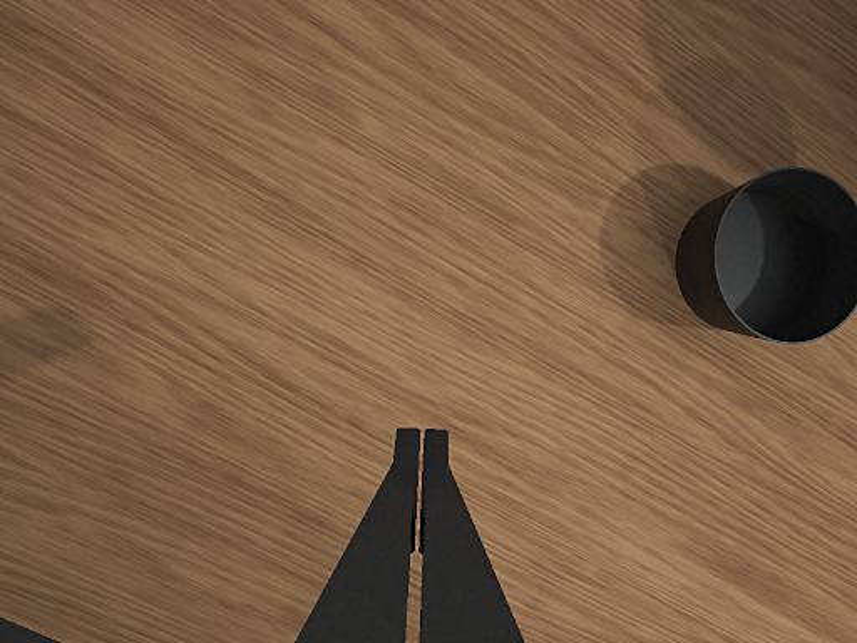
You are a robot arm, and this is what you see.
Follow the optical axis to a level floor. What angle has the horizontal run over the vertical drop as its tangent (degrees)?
8
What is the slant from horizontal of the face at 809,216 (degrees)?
82
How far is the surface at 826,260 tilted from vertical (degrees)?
8
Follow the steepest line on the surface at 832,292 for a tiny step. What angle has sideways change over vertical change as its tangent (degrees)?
8
